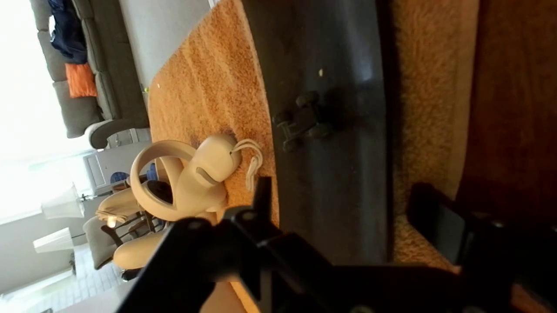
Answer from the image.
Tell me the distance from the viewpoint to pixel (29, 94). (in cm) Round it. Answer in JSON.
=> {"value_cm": 397}
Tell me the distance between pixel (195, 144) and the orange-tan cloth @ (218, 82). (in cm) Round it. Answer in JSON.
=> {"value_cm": 13}
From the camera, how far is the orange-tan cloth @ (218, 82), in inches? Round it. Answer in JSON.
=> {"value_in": 12}
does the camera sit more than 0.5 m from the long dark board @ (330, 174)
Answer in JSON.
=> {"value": false}
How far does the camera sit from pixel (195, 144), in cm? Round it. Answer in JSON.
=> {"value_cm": 42}
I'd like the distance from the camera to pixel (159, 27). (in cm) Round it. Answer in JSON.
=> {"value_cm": 318}
